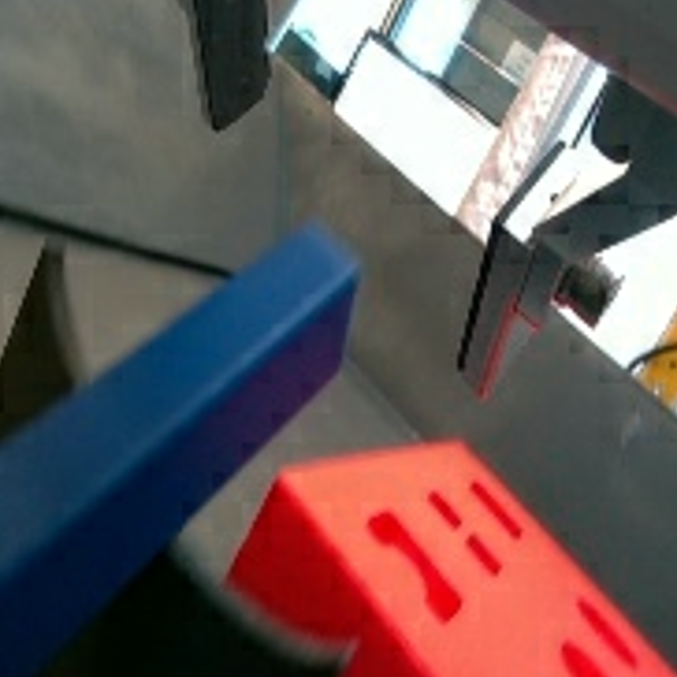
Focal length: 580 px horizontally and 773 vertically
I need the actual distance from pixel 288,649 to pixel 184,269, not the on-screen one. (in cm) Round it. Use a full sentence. Measured in 3D, the distance from pixel 288,649 to pixel 184,269 is 37cm.
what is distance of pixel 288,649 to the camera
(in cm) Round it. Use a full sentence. Seen from the camera, pixel 288,649 lies at a depth of 12cm.
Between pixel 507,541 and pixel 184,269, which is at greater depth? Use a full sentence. Between pixel 507,541 and pixel 184,269, the one lying at greater depth is pixel 184,269.
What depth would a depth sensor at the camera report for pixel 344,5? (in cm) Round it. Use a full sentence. Seen from the camera, pixel 344,5 lies at a depth of 348cm.
